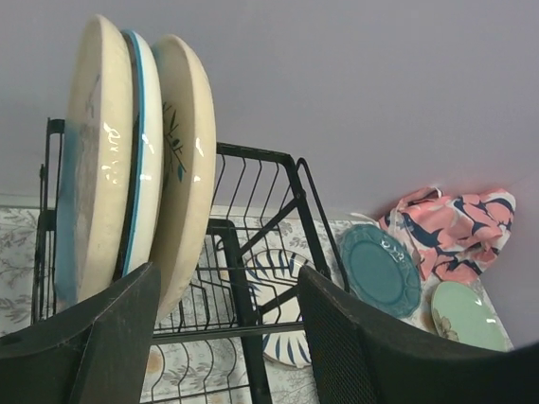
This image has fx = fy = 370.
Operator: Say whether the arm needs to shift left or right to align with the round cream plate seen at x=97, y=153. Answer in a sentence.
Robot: Relative to my fingers, the round cream plate seen at x=97, y=153 is on my left.
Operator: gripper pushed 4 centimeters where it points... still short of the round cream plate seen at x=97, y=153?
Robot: yes
